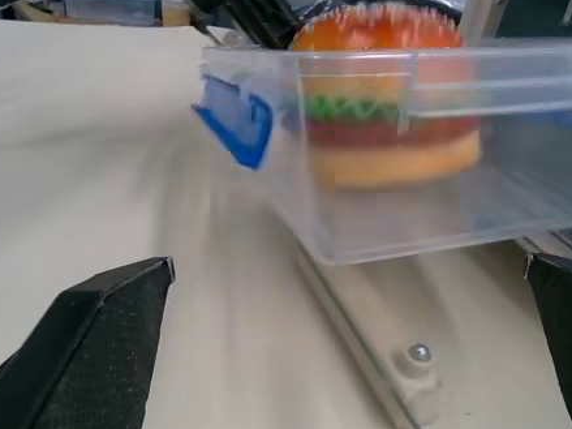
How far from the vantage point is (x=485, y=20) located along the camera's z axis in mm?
324

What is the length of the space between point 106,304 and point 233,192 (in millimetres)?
275

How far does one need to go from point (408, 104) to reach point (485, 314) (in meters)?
0.135

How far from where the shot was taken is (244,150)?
244 millimetres

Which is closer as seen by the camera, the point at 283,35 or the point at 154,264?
the point at 154,264

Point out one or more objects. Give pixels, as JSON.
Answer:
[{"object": "container", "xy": [441, 202]}]

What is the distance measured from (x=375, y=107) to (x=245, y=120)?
0.266 feet

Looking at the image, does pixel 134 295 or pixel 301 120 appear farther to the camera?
pixel 301 120

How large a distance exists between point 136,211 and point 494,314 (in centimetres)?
21.4

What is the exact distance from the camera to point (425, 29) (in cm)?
22.1

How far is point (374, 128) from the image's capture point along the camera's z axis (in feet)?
0.591

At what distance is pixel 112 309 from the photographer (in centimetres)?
7.7

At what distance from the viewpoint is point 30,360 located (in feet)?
0.214

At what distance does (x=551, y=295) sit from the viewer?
0.290 feet

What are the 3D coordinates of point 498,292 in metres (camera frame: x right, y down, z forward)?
(0.118, 0.043, 0.276)

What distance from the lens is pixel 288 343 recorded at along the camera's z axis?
0.231 metres

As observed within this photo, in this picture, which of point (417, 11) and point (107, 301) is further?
point (417, 11)

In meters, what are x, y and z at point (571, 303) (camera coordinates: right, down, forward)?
(0.047, 0.015, 0.081)
